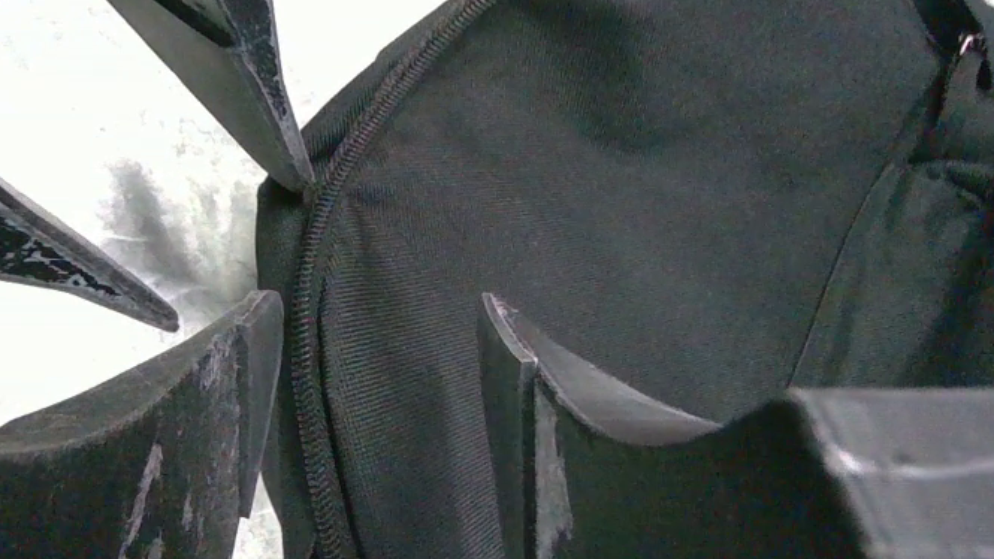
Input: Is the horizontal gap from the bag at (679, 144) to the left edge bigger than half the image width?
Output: yes
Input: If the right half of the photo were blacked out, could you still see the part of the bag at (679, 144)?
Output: no
